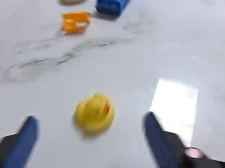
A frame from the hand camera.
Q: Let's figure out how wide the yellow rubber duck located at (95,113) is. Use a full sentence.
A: The width across the yellow rubber duck located at (95,113) works out to 1.6 inches.
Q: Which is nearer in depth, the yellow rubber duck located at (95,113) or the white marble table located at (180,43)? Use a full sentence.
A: The nearer to the camera, of the yellow rubber duck located at (95,113) and the white marble table located at (180,43), is the yellow rubber duck.
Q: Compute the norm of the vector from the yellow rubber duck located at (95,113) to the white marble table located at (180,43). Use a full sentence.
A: As the crow flies, the yellow rubber duck located at (95,113) to the white marble table located at (180,43) is 6.5 inches.
